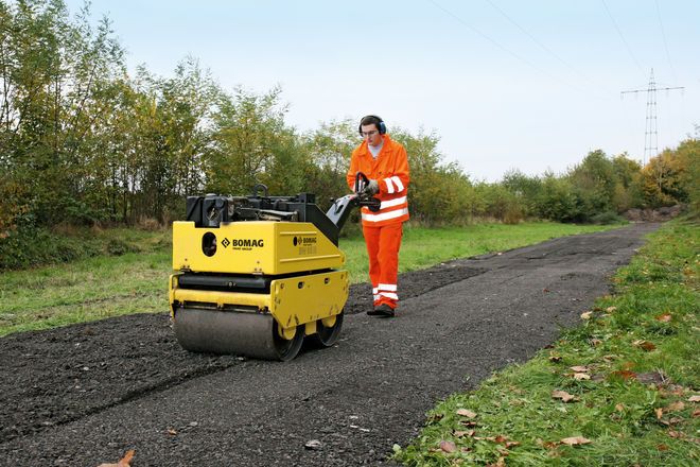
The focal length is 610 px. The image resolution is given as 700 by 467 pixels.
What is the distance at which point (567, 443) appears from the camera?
123 inches

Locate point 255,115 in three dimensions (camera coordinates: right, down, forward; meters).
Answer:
(-2.95, -3.68, 19.00)

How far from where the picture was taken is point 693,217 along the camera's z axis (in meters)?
40.3

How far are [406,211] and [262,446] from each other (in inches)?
169

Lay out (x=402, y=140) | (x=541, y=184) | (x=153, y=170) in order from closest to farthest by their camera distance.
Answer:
(x=153, y=170), (x=402, y=140), (x=541, y=184)

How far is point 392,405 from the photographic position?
3.79 meters

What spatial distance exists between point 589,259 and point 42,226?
1242 centimetres

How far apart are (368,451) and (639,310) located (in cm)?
444

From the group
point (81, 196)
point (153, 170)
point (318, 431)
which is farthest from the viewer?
point (153, 170)

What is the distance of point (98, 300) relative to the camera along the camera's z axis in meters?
8.41

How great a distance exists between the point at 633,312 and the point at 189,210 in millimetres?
4530

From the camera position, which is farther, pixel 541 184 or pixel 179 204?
pixel 541 184

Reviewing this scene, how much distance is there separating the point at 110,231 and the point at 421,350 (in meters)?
12.6

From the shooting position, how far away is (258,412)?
362 cm

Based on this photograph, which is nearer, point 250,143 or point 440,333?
point 440,333

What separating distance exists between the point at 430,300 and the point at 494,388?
393 cm

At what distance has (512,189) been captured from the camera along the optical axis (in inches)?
1927

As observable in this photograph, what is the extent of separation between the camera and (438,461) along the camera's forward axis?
3000 mm

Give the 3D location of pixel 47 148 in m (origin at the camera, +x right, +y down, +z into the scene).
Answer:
(-6.43, -1.81, 12.98)

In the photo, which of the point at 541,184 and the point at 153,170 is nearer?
the point at 153,170

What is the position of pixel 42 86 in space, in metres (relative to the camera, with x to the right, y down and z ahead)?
(-6.76, -3.23, 13.46)

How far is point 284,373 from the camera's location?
451 cm

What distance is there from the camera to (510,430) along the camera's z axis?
3357 mm
